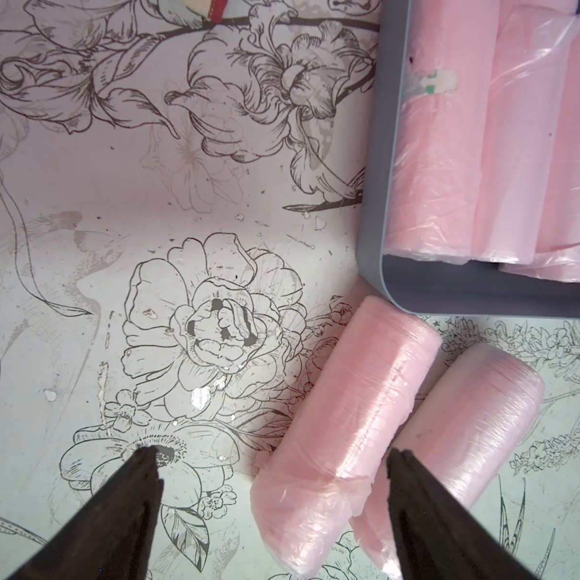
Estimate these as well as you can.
Comparing distances from the fingertips to the roll at (312, 486) and to the blue-grey storage box at (428, 286), the shorter one belongs to the roll.
